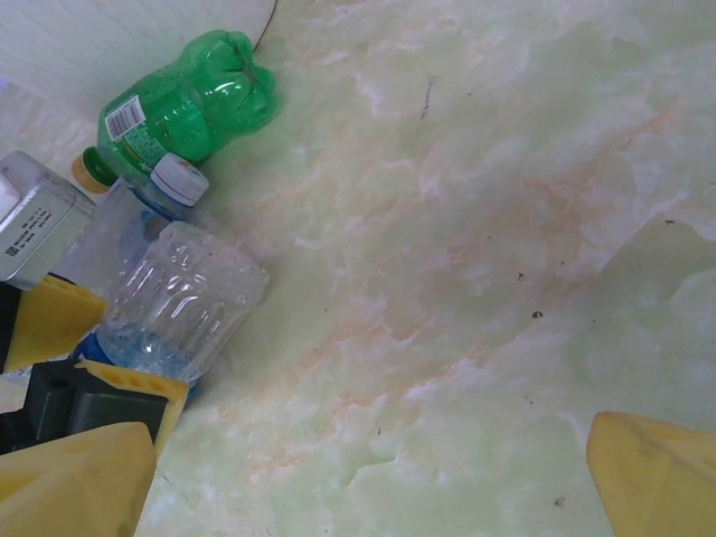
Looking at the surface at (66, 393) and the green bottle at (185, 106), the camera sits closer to the surface at (66, 393).
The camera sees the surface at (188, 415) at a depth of 0.255 metres.
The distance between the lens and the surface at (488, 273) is 0.198 metres.
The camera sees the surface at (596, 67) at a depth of 0.202 metres.
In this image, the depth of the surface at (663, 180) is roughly 0.175 metres.
